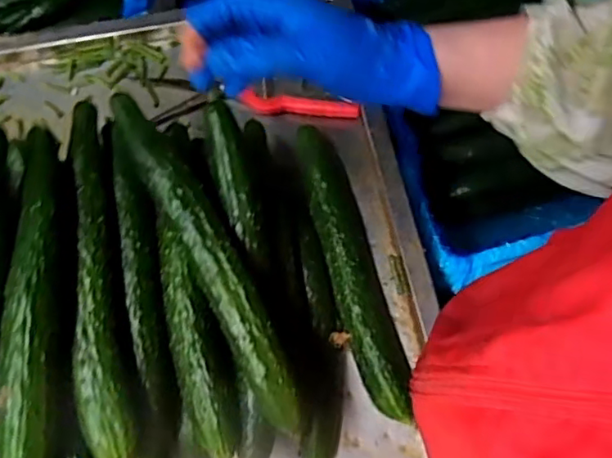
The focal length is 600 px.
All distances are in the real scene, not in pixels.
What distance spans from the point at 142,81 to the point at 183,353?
0.32 metres

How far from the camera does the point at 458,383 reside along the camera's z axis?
283mm

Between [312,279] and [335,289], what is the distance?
23mm

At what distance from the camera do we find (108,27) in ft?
2.03

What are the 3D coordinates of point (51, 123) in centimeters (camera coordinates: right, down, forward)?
(-25.5, -10.6, 60.0)

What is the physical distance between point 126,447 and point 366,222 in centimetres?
27.9

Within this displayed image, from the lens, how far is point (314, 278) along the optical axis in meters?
0.49

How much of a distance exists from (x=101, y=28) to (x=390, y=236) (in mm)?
372

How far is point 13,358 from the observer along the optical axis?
351mm

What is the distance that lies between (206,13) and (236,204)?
137 mm

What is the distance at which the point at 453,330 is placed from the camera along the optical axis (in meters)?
0.34

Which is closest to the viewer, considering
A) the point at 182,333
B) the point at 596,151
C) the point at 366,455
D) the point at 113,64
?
the point at 596,151

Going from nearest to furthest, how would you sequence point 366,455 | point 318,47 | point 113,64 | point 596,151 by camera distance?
point 318,47, point 596,151, point 366,455, point 113,64

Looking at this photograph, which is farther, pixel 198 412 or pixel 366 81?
pixel 198 412

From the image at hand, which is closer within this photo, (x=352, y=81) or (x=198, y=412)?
(x=352, y=81)

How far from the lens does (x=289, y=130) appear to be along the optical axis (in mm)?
584

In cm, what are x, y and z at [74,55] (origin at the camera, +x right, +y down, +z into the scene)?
(-24.1, -18.1, 62.3)

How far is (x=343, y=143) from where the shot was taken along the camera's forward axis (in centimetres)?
57.2

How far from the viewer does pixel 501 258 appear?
548 millimetres

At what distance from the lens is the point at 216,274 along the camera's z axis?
0.40 metres

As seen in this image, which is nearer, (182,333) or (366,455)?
(182,333)

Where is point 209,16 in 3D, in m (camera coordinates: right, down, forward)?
(-0.057, -0.127, 0.357)

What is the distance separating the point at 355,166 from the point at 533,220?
26.1 centimetres
